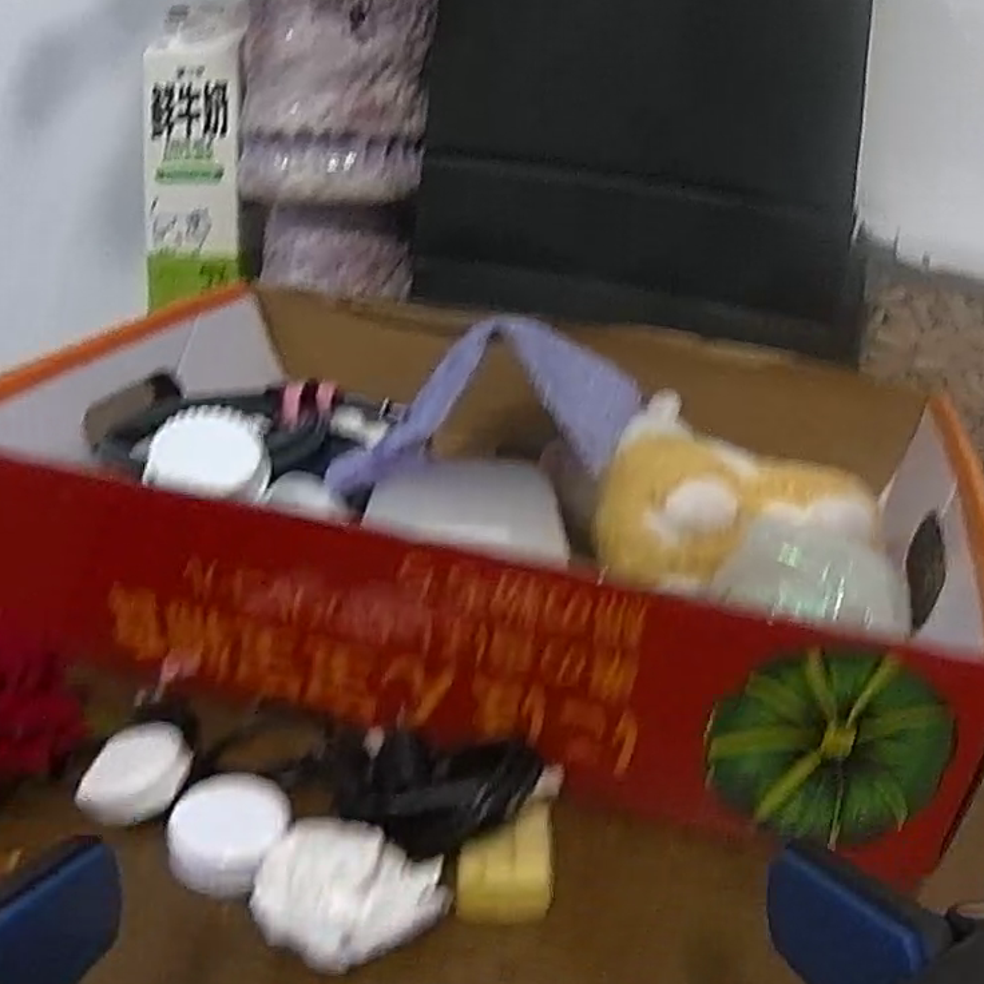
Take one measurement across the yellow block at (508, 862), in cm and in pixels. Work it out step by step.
Actual span ≈ 2.1 cm
Edges: (458, 864), (551, 861)
Span in pixels = sqrt((551 - 458)^2 + (864 - 861)^2) = 93 px
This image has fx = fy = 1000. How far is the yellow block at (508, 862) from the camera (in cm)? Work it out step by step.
Distance from the camera = focal length * actual span / span in pixels = 1000 * 2.1 / 93 = 22.6 cm
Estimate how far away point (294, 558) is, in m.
0.245
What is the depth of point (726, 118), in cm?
47.4
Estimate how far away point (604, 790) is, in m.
0.248
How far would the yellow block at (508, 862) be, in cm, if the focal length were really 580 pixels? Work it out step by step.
Distance from the camera = focal length * actual span / span in pixels = 580 * 2.1 / 93 = 13.1 cm
